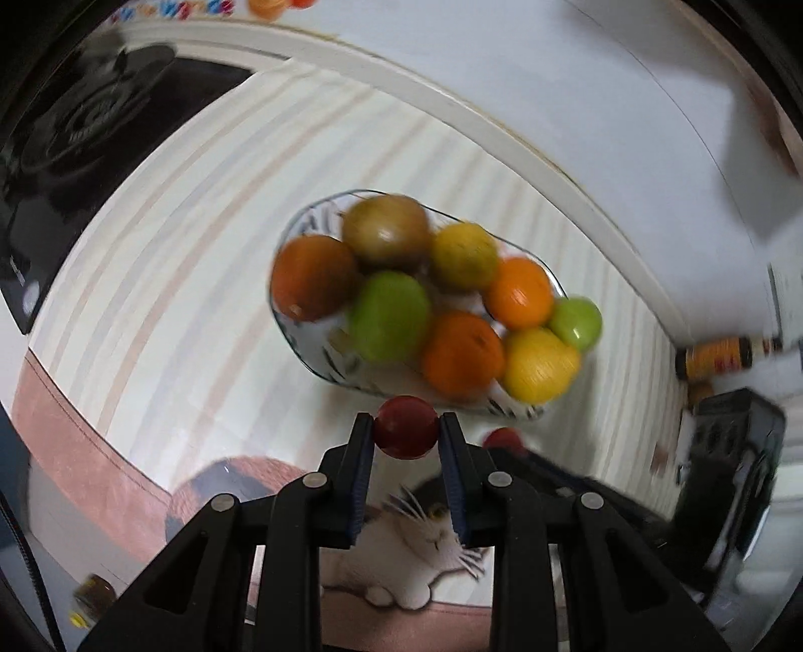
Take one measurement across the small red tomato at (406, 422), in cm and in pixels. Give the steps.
Physical size ≈ 2.6 cm
Endpoints: (406, 395), (406, 460)
Size in pixels = 460 - 395 = 65 px
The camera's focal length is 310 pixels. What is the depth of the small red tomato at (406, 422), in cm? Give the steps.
Distance from the camera = focal length * physical size / size in pixels = 310 * 2.6 / 65 = 12.4 cm
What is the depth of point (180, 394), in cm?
18.0
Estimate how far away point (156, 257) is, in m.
0.187
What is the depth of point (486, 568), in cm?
22.9
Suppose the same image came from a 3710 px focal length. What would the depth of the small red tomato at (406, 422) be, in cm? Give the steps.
Distance from the camera = focal length * physical size / size in pixels = 3710 * 2.6 / 65 = 148.4 cm
